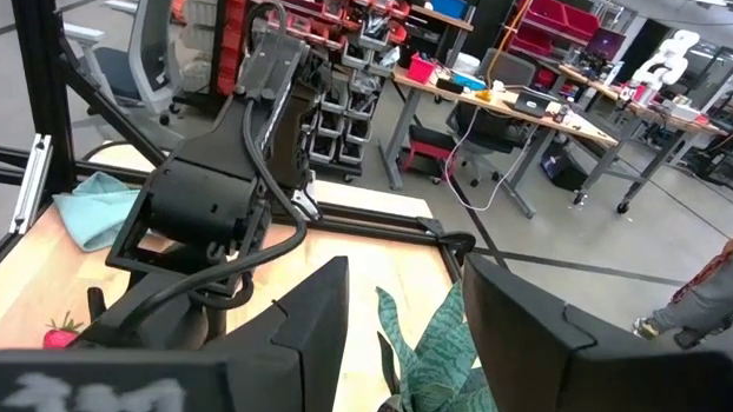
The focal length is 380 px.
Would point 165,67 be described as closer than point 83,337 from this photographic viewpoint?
No

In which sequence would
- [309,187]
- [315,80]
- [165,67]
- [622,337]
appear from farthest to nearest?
[165,67] → [309,187] → [315,80] → [622,337]

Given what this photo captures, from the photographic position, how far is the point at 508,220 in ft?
9.747

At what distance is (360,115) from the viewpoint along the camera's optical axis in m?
2.482

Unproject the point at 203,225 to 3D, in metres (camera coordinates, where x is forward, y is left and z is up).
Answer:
(0.243, 0.104, -0.012)

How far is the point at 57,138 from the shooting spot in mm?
587

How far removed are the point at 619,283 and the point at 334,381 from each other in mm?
3255

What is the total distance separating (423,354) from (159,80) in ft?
7.005

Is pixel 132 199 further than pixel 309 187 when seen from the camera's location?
No

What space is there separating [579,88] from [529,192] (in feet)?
3.912

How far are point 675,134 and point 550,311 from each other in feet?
14.997

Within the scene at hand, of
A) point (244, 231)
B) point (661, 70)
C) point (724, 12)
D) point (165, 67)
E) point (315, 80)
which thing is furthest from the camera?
point (724, 12)

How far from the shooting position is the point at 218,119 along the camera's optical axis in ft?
0.963

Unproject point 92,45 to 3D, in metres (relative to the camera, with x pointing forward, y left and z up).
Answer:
(1.721, 1.248, 0.733)

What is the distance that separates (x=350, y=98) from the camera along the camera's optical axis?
2.408 metres

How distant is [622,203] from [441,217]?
2406 millimetres

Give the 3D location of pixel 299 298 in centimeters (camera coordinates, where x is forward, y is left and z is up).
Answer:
(7.6, 1.3, -1.9)

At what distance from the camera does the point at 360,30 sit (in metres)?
2.144

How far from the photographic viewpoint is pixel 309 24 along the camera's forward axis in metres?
2.177

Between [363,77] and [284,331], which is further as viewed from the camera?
[363,77]

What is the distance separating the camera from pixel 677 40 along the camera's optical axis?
10.090 ft

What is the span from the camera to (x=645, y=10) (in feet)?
14.816

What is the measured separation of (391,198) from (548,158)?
3.746 meters
